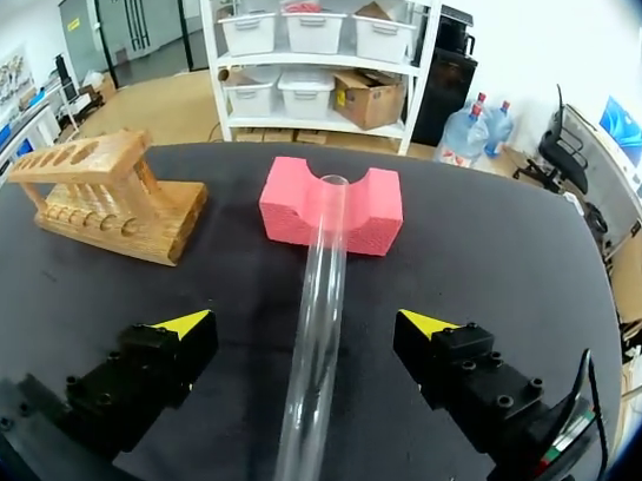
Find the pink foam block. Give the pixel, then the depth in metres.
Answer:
(289, 204), 0.137 metres

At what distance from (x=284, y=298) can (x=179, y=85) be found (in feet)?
10.383

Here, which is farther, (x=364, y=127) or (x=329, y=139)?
(x=329, y=139)

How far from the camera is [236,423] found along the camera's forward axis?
0.098m

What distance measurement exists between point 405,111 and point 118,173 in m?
1.569

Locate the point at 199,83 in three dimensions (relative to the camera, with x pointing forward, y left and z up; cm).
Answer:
(214.1, 135.8, 175.2)

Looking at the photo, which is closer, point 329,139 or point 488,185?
point 488,185

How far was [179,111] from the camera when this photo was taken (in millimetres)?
1763

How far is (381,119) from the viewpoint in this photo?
4.245 feet

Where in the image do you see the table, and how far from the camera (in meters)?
(518, 258), 0.167 meters

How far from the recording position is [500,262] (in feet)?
0.538

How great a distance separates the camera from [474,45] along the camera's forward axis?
3.357 feet

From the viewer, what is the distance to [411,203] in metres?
0.191

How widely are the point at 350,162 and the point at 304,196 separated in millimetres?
91

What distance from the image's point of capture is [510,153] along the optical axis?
163.0 cm

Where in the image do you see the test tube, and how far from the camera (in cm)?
(316, 294), 10.9 cm

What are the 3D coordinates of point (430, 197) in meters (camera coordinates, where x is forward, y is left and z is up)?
(0.197, -0.094, 0.036)

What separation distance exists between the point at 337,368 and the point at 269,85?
1415 mm

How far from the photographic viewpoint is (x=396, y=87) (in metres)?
1.154

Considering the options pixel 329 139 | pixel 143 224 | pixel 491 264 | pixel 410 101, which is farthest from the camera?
pixel 329 139

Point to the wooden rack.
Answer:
[107, 193]
